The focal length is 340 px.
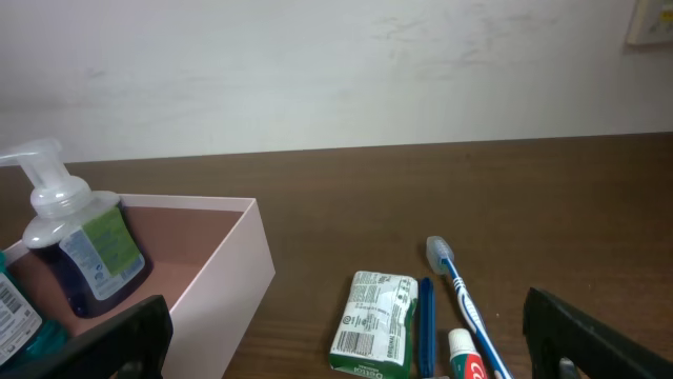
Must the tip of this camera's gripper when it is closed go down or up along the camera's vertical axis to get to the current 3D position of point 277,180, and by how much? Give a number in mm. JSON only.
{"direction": "up", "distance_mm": 47}

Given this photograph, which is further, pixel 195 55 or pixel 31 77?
pixel 31 77

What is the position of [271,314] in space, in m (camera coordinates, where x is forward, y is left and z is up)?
(0.312, 0.056, -0.115)

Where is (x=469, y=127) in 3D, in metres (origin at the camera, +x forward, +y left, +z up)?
(0.587, -0.234, 0.104)

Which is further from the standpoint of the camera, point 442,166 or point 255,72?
point 255,72

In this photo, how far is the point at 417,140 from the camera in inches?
23.97

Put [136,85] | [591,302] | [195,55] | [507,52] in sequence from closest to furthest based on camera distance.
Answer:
1. [591,302]
2. [507,52]
3. [195,55]
4. [136,85]

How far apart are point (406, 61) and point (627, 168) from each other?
0.347 m

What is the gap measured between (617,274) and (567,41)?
0.366 m

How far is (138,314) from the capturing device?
7.8 cm

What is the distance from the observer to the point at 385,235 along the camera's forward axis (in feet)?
1.297

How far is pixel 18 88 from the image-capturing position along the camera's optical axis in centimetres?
65.1

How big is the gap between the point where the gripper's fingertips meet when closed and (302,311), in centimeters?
23.2

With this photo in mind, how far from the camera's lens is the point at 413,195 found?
1.527 feet

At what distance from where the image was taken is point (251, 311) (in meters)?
0.307

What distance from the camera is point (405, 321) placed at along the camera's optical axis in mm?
260

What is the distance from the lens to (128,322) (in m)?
0.075

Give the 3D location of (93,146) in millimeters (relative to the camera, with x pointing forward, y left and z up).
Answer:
(700, 498, 86)

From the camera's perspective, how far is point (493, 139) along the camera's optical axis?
0.591 metres

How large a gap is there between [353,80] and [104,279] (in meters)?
0.442

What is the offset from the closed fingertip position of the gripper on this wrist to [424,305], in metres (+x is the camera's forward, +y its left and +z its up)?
(0.191, -0.076, -0.064)

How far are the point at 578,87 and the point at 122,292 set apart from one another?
681mm

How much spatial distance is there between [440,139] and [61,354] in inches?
23.73

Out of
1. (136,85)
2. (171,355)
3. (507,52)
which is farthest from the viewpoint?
(136,85)

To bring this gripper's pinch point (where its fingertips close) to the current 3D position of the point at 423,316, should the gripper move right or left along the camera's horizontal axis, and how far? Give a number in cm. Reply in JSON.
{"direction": "right", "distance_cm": 7.3}

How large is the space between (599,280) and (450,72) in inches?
14.34
